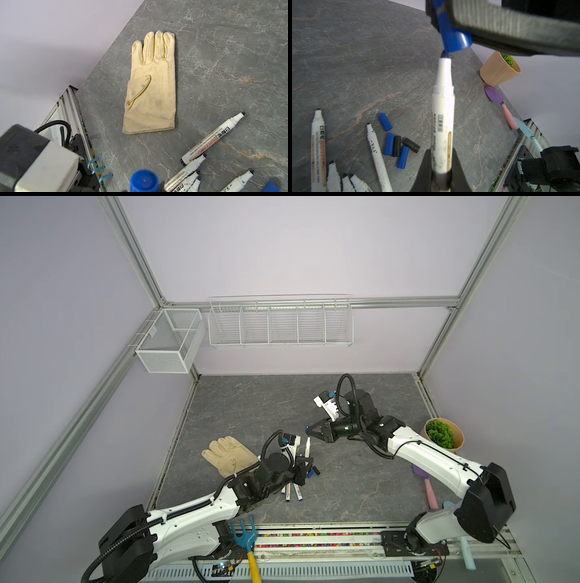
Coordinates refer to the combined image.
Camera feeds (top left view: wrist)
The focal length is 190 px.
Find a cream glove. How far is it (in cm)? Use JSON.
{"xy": [151, 85], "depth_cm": 42.9}
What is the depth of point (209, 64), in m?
0.361
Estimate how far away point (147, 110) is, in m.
0.410
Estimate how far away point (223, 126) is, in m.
0.292
